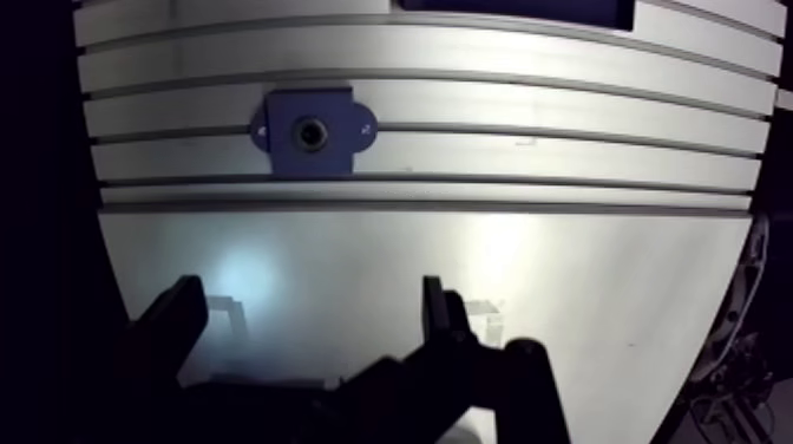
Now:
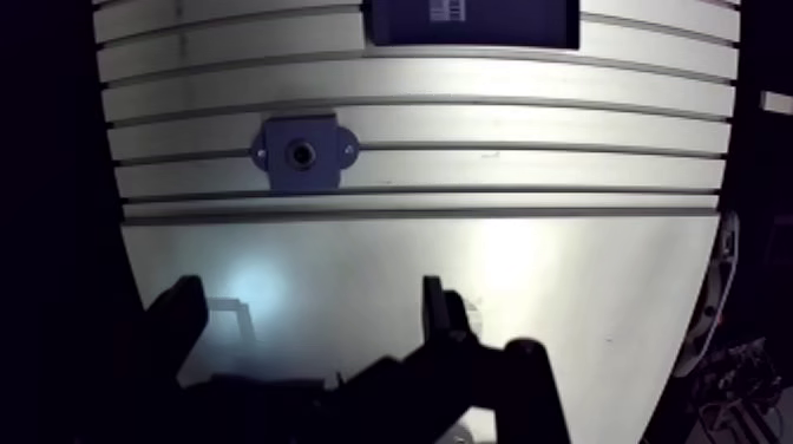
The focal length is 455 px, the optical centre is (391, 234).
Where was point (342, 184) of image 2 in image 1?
[356, 170]
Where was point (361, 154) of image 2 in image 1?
[379, 135]
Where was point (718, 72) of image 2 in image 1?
[762, 68]
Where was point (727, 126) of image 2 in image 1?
[766, 125]
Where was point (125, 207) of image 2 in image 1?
[103, 191]
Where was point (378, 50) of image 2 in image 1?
[405, 15]
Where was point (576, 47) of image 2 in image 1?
[629, 28]
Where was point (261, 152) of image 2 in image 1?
[262, 130]
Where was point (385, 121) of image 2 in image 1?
[409, 98]
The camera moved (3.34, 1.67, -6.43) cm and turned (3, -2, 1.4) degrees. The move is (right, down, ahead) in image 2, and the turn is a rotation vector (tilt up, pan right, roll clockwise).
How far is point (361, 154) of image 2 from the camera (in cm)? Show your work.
Same point in image 1: (379, 135)
Lens distortion: small
Without the rotation = (379, 135) rotated by (-3, 2, -1.4) degrees = (393, 160)
Disparity in x = 393 − 361 = 32 px
Pixels from centre = 393 − 391 = 2 px
Depth = (focal length × move right − pixels from centre × move ahead) ÷ disparity = (455 × 3.34 − 2 × (-6.43)) ÷ 32 = (1519.7 − (-12.86)) ÷ 32 = 1532.56 ÷ 32 = 47.9 cm
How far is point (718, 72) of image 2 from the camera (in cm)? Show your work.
Same point in image 1: (762, 68)
Lens distortion: too large to triangulate
Depth by eye ≈ 42.8 cm
